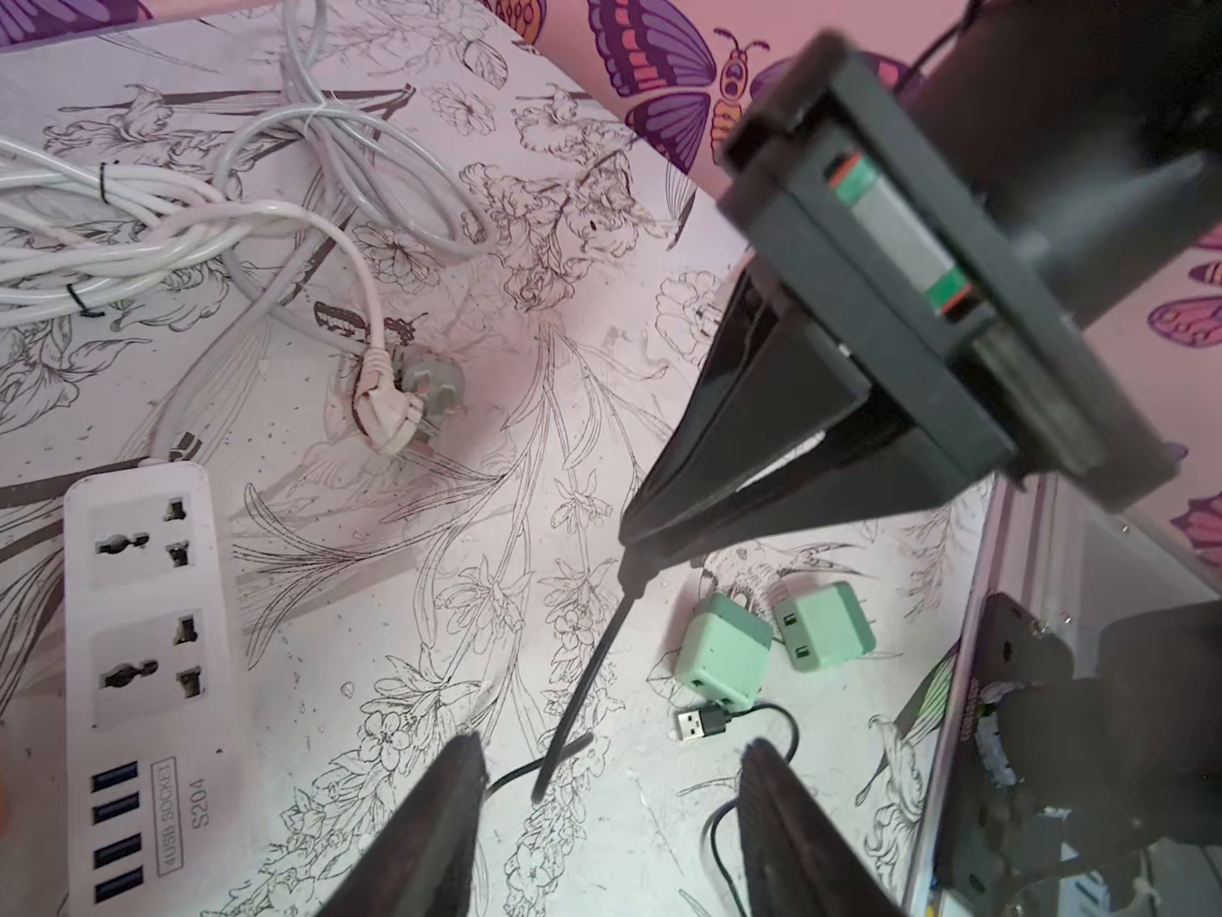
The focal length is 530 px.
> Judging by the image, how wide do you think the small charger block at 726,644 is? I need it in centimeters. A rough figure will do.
About 5 centimeters
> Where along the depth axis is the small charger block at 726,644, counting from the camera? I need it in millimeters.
About 288 millimeters
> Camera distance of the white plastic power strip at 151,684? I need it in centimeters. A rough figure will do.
About 20 centimeters
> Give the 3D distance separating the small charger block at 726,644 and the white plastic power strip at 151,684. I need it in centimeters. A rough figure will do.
About 25 centimeters
